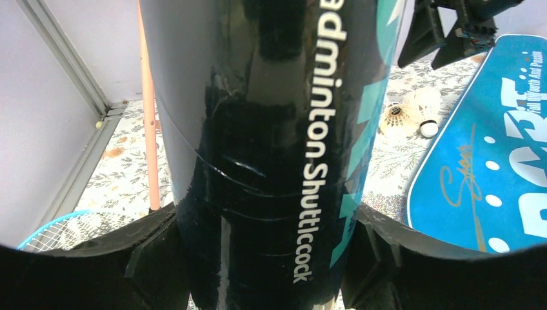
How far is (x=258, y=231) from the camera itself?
0.249 feet

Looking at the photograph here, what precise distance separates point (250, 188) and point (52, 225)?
1.673 feet

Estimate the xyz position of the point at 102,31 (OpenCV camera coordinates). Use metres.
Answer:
(-0.369, -0.270, 0.589)

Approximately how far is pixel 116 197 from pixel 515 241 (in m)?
0.57

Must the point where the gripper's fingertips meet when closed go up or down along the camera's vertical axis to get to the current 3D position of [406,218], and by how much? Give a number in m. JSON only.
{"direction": "down", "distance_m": 0.061}

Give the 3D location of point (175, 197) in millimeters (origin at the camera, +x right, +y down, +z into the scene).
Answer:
(-32, 13, 89)

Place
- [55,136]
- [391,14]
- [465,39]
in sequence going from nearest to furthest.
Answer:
[391,14], [465,39], [55,136]

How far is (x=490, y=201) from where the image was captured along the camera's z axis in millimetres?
369

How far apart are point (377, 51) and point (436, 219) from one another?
360mm

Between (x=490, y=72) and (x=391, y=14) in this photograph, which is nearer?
(x=391, y=14)

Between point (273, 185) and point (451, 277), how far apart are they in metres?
0.04

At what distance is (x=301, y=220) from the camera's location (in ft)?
0.25

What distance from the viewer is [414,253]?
6.6 cm

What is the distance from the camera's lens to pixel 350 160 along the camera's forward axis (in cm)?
7.4

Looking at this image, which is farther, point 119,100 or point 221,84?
point 119,100

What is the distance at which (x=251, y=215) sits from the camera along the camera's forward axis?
74 mm

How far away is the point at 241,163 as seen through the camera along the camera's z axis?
0.07 meters

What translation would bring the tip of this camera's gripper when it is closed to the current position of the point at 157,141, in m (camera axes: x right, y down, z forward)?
(-0.234, -0.053, 0.409)

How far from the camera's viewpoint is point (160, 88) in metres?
0.07

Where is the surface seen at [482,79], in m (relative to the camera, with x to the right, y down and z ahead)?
(0.428, -0.163, 0.565)

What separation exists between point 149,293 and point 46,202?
57.6 centimetres

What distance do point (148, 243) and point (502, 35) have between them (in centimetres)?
89.0

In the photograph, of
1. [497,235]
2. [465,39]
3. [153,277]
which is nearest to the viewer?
[153,277]

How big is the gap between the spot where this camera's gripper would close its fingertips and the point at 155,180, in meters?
0.29

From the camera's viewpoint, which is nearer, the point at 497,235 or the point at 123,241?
the point at 123,241

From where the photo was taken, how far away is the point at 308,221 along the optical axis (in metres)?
0.08

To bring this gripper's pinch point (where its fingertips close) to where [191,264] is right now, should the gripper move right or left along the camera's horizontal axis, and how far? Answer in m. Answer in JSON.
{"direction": "left", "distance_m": 0.027}
